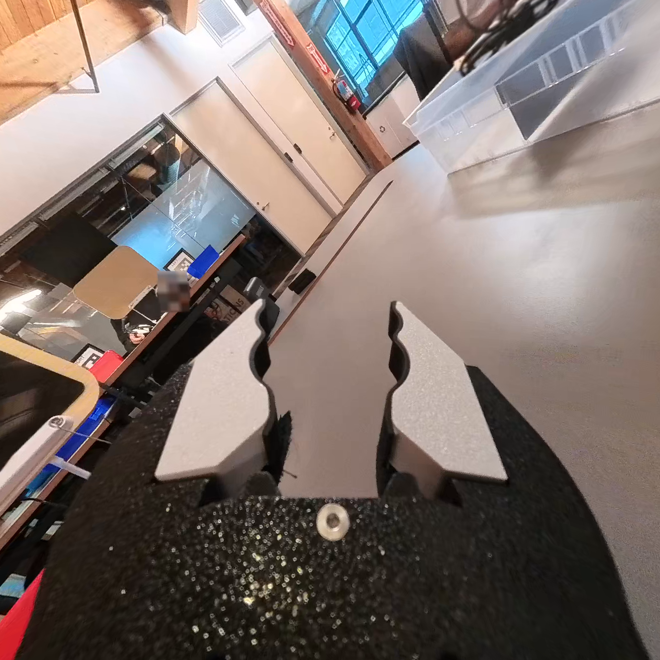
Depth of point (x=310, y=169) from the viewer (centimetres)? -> 441.1
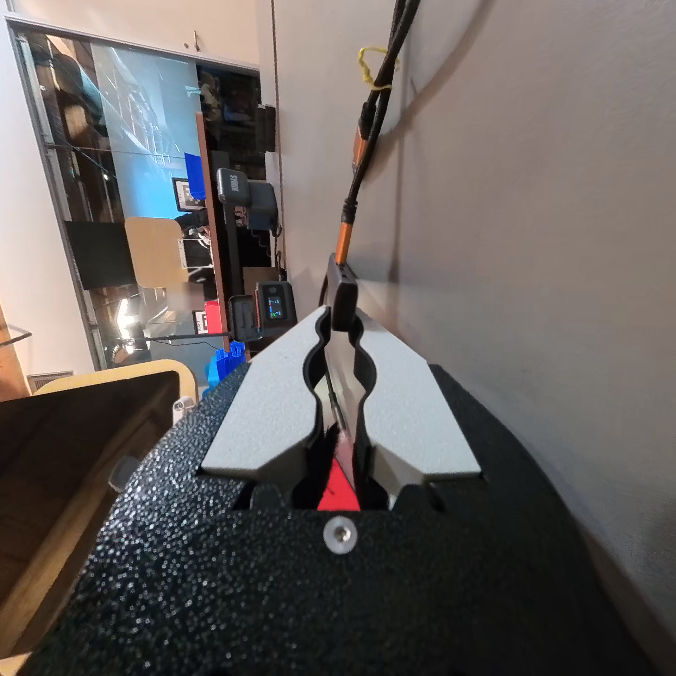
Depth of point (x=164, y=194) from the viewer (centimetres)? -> 321.7
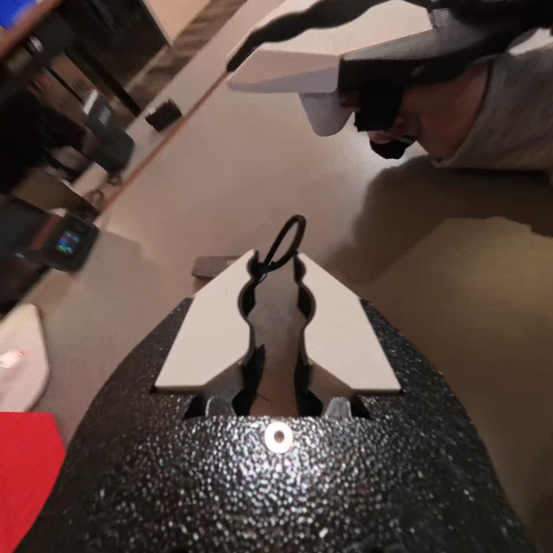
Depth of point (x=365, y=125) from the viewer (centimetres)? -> 14.1
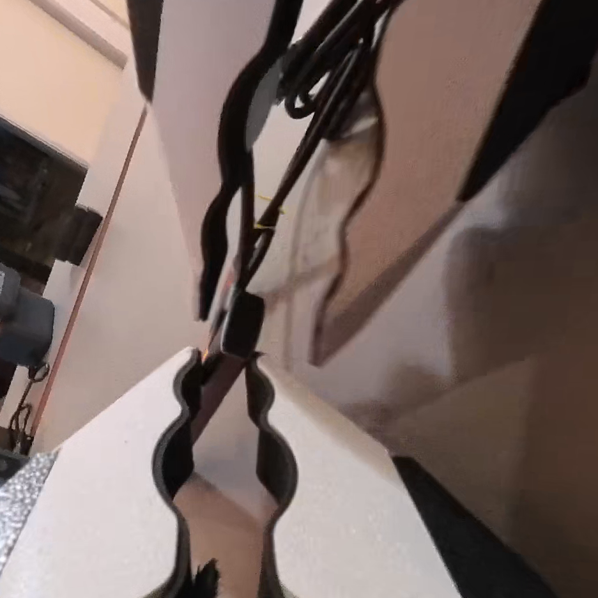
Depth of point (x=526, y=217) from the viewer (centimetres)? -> 16.0
